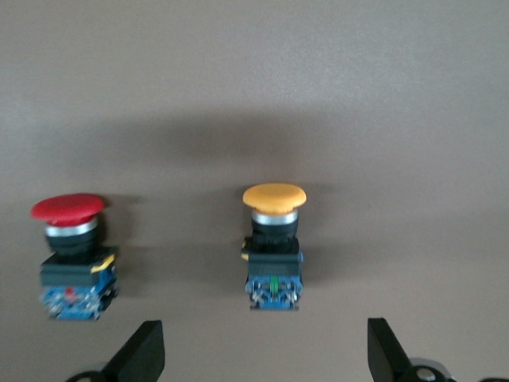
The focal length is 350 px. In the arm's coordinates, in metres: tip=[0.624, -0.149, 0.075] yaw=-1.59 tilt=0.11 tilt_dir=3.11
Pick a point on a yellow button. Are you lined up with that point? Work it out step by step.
Yellow button: at (271, 198)
Spot straight below the gripper: (270, 270)
Offset right in the picture ≈ 0.001 m
Offset up in the picture ≈ 0.046 m
Picture right, in the arm's axes = (cos(yaw), sin(yaw)) = (cos(-1.59), sin(-1.59)) = (-0.019, -1.000)
Picture up, in the arm's axes = (-sin(yaw), cos(yaw)) = (1.000, -0.019)
Move = offset right × picture right + offset up × picture up = 0.001 × (-0.019, -1.000) + 0.046 × (1.000, -0.019) = (0.046, -0.002) m
Goal = tip + move = (0.624, -0.149) + (0.046, -0.002) = (0.670, -0.151) m
Length of the move = √(0.046² + (-0.002)²) = 0.046 m
Lined up (within 0.02 m)? 0.046 ≥ 0.02, so no
